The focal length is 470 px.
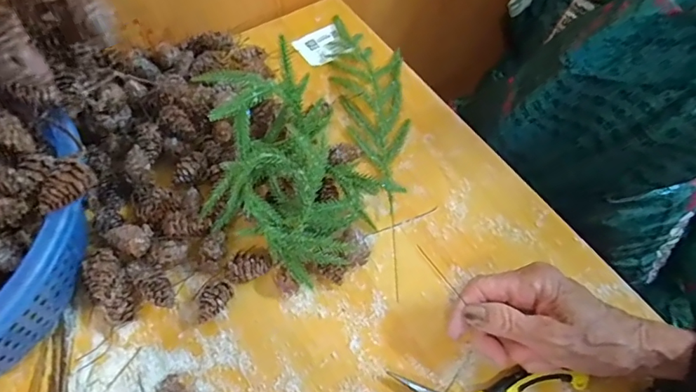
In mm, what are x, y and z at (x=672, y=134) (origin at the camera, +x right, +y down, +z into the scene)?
(333, -63, 487)

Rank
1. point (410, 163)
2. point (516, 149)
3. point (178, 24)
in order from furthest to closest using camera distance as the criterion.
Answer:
point (516, 149) > point (178, 24) > point (410, 163)

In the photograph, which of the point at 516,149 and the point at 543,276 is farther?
the point at 516,149

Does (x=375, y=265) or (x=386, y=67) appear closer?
(x=375, y=265)

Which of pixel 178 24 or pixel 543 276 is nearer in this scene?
pixel 543 276

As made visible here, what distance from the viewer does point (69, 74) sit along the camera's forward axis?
0.339 meters

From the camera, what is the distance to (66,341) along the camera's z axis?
14.30 inches

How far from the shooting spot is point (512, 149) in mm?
642

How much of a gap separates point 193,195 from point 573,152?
0.454 metres

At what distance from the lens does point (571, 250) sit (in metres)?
0.412

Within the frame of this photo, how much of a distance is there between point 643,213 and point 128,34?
647mm

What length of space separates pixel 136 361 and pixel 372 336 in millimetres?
178

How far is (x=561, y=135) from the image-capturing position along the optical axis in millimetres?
585

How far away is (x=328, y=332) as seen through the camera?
370mm

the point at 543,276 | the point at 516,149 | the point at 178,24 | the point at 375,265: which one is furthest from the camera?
the point at 516,149

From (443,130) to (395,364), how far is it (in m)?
0.237

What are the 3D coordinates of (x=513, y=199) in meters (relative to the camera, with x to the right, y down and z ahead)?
(0.153, 0.003, 0.438)

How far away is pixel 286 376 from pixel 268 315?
49 millimetres

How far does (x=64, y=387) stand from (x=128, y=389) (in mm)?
48

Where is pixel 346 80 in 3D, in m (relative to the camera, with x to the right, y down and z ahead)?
(-0.001, -0.122, 0.504)

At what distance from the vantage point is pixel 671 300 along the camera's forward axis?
699 mm

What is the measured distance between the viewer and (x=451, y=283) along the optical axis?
39.4 centimetres

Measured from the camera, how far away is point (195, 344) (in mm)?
362
